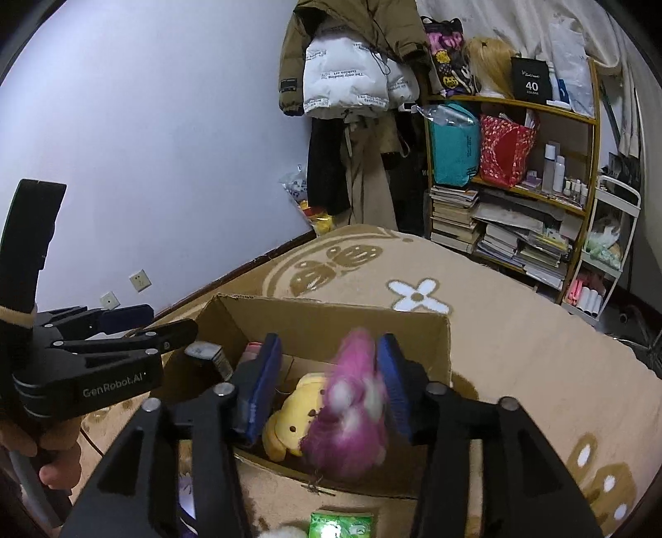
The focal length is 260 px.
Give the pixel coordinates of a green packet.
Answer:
[341, 524]

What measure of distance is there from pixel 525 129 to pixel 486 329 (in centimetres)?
75.9

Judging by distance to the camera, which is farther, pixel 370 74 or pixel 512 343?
pixel 370 74

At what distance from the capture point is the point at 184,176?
92.3 cm

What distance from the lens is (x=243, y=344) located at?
1.031ft

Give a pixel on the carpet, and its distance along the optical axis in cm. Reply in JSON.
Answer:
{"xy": [516, 331], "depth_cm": 28.4}

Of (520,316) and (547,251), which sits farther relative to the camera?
(547,251)

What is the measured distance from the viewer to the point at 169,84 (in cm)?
68.6

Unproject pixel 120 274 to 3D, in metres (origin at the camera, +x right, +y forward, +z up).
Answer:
(-0.976, 0.893, 0.002)

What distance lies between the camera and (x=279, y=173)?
3.870ft

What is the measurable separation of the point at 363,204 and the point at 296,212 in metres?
0.380

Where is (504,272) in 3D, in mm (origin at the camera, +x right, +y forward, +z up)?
(756, 922, 7)

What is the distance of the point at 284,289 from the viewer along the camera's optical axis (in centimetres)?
45.7

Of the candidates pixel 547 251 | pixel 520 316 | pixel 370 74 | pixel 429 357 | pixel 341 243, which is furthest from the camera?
pixel 547 251

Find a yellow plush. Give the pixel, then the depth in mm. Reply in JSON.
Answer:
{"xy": [296, 414], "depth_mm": 216}

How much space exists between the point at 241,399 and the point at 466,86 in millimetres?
1087

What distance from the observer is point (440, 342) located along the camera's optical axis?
19.8cm

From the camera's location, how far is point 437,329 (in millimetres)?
201

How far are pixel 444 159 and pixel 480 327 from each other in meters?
0.761

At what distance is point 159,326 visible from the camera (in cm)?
13.6

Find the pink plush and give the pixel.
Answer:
(352, 409)
